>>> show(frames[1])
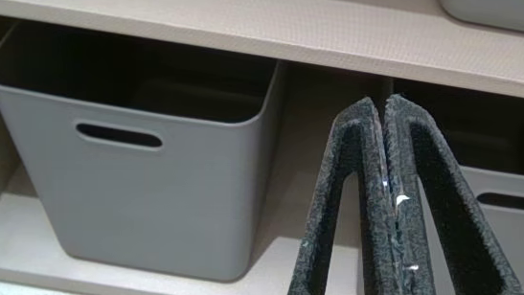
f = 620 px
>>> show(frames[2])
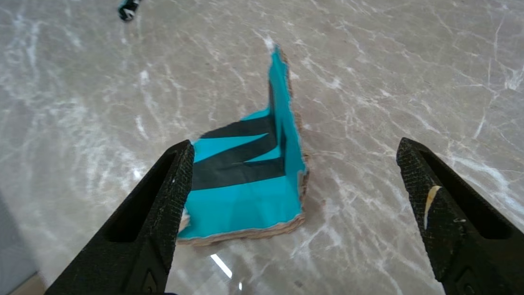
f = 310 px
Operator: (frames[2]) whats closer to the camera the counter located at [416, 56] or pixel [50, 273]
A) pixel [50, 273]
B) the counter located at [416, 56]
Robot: A) pixel [50, 273]
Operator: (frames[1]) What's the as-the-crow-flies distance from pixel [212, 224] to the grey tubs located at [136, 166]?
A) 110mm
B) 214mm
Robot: A) 110mm
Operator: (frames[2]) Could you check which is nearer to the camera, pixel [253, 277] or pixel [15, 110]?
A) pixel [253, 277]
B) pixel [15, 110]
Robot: A) pixel [253, 277]
